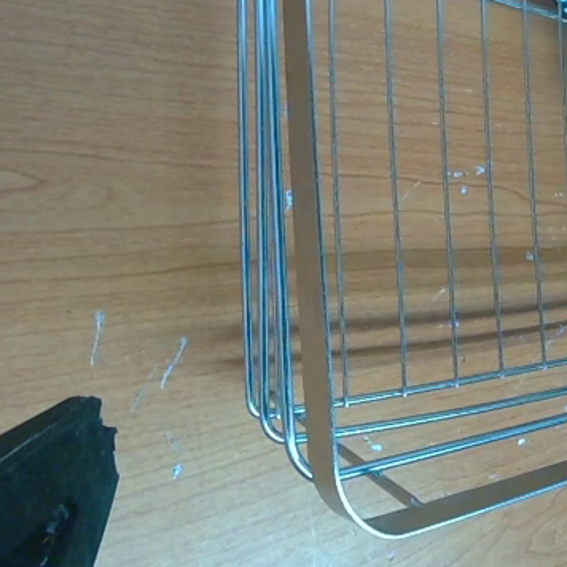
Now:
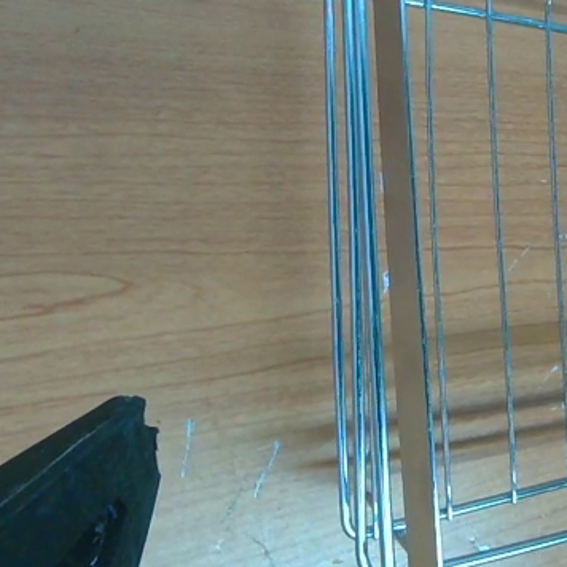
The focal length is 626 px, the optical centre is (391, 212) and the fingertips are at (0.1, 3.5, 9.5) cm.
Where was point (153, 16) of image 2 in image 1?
out of view
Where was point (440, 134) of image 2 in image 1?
[340, 73]
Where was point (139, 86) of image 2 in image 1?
[56, 0]
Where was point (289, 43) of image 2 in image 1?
out of view
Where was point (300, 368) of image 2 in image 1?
[207, 272]
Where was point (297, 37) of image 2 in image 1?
out of view
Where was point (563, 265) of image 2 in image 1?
[450, 199]
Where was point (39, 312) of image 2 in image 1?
out of view
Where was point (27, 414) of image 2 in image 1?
out of view
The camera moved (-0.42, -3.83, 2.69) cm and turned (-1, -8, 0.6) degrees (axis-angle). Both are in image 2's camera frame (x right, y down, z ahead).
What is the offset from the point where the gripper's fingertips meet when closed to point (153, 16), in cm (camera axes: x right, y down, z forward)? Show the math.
In image 1: out of view, so can't triangulate
Depth by eye ≈ 22.4 cm
Right of the camera = (x - centre x) * depth / focal length = (153 - 391) * 22.4 / 626 = -8.5 cm
Down from the camera = (y - centre y) * depth / focal length = (16 - 212) * 22.4 / 626 = -7.0 cm
Offset = (right, down, depth) - fingertips = (-8.5, -7.0, 22.4) - (0.1, 3.5, 9.5) = (-8.6, -10.5, 12.9) cm
Would closing now pinch that exact spot? no
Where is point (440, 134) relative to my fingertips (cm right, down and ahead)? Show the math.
In image 1: (340, 73)
Lens distortion: small
Without the rotation = (340, 73) rotated by (1, 8, -0.6) degrees = (426, 62)
Parallax in y = 62 - 134 = -72 px
Pixels from centre = 62 - 212 = -150 px
Depth = (focal length * move down - pixels from centre * move ahead) / parallax = (626 * (-3.83) - (-150) * 2.69) / (-72) = (-2397.58 - (-403.5)) / (-72) = -1994.08 / (-72) = 27.7 cm
Right of the camera = (x - centre x) * depth / focal length = (440 - 391) * 27.7 / 626 = 2.2 cm
Down from the camera = (y - centre y) * depth / focal length = (134 - 212) * 27.7 / 626 = -3.5 cm
Offset = (right, down, depth) - fingertips = (2.2, -3.5, 27.7) - (0.1, 3.5, 9.5) = (2.1, -7.0, 18.2) cm
Would closing now pinch that exact spot? no
